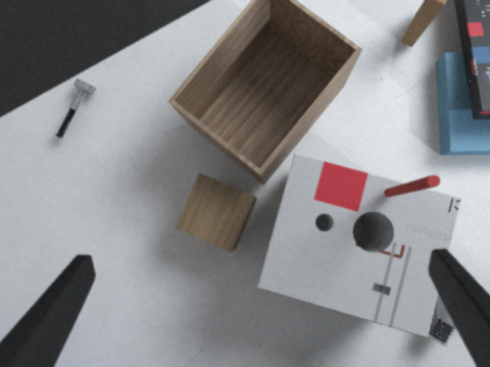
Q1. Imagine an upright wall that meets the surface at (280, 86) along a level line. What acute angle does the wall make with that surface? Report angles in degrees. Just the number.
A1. 90

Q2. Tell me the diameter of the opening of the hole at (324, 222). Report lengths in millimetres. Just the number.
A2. 9

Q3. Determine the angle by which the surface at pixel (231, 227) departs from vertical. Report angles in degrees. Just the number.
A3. 90

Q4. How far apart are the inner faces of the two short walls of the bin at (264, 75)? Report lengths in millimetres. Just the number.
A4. 85

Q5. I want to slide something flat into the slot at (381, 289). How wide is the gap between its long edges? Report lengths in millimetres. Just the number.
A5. 4

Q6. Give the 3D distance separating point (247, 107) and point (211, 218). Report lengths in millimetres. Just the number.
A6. 88

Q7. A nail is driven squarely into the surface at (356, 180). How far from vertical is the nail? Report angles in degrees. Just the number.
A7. 0

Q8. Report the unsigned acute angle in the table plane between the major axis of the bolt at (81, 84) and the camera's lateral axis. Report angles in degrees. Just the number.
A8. 64

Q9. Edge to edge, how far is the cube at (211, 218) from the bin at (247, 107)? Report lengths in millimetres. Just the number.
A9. 11

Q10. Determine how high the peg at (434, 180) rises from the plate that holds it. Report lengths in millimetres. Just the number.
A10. 63

